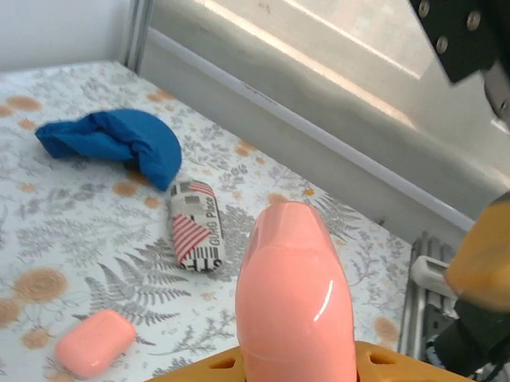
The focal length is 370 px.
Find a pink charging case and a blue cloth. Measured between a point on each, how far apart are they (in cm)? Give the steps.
Pink charging case: pixel (90, 346), depth ≈ 30.2 cm
Blue cloth: pixel (119, 135), depth ≈ 49.0 cm
Offset in the image plane ≈ 23.0 cm
Depth offset = 49.0 - 30.2 = 18.8 cm
Distance = sqrt(offset in the image plane^2 + depth offset^2) = sqrt(23.0^2 + 18.8^2) = 29.7 cm
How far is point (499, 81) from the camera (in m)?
0.143
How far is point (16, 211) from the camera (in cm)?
39.0
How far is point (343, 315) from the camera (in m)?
0.064
